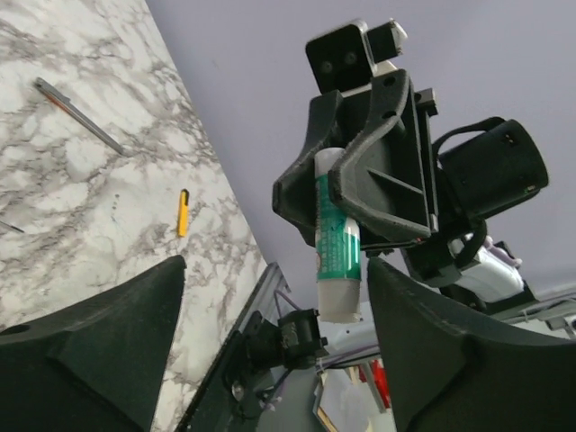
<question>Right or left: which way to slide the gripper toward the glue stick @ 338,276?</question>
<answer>right</answer>
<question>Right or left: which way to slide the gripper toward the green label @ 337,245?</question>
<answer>right</answer>
